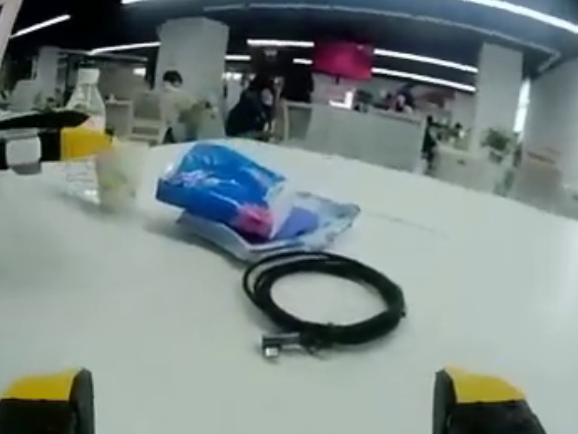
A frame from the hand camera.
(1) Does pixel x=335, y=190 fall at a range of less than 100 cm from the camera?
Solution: Yep
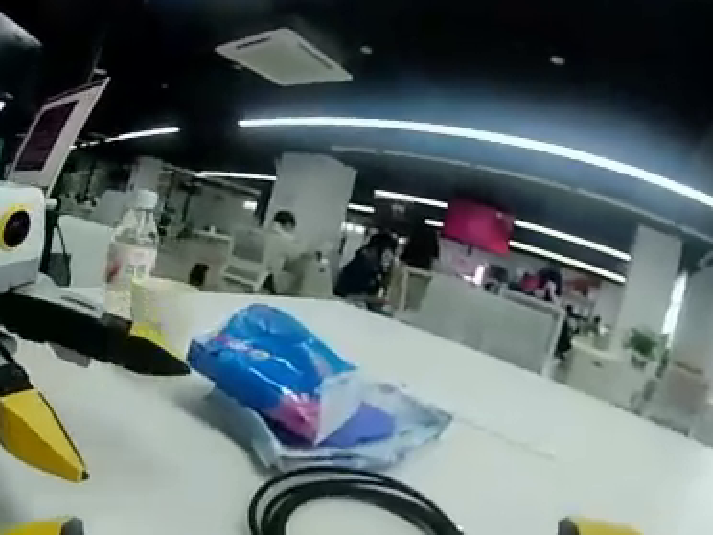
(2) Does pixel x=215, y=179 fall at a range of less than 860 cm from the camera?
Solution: Yep
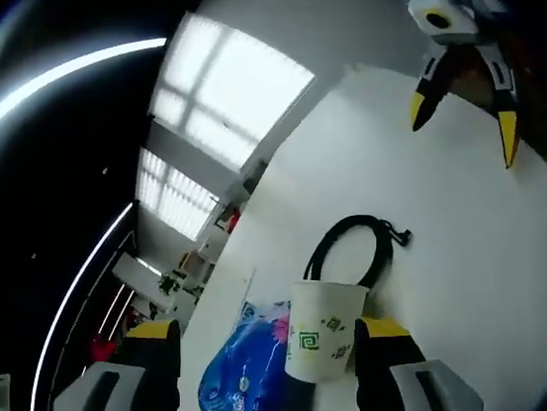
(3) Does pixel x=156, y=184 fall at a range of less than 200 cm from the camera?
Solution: Nope
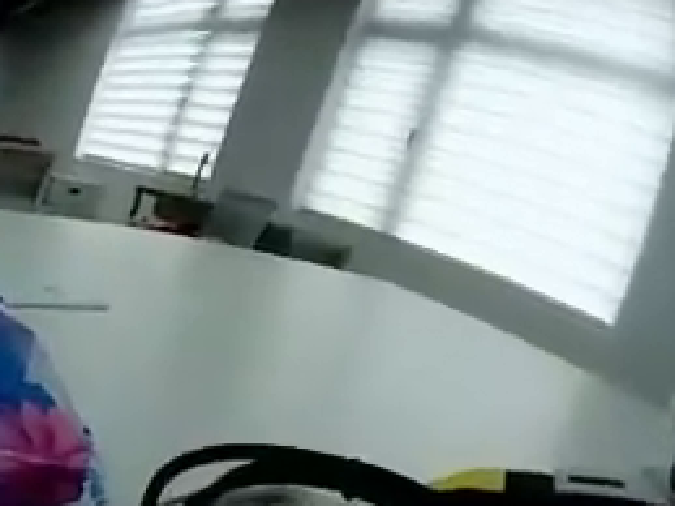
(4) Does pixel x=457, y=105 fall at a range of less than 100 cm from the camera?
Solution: Nope
